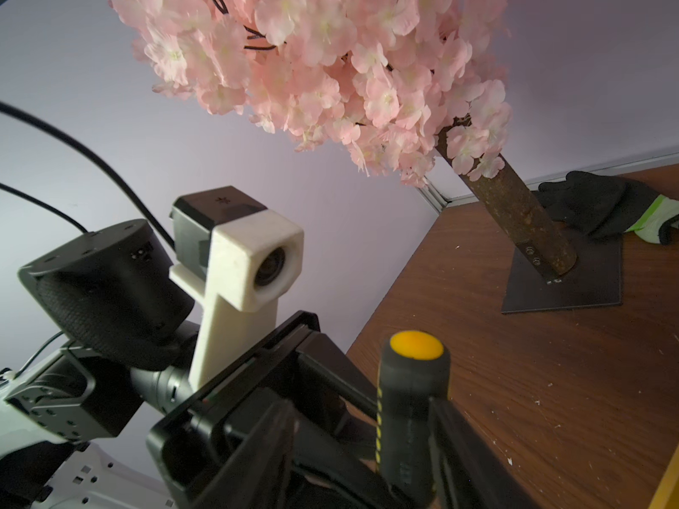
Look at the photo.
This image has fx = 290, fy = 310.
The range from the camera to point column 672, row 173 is 35 cm.
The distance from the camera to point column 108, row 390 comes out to 19 cm.
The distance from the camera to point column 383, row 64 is 21 cm.
